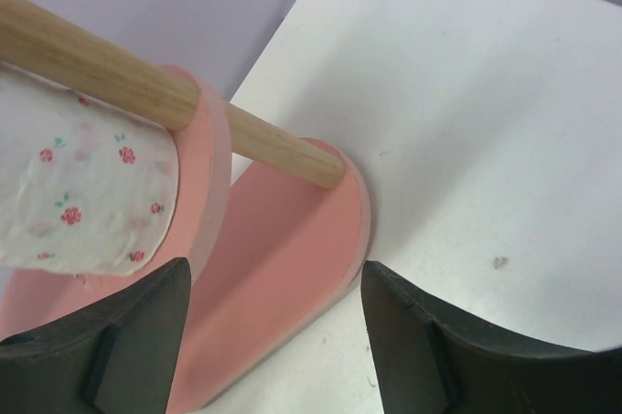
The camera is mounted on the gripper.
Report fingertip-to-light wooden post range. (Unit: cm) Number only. 15.2
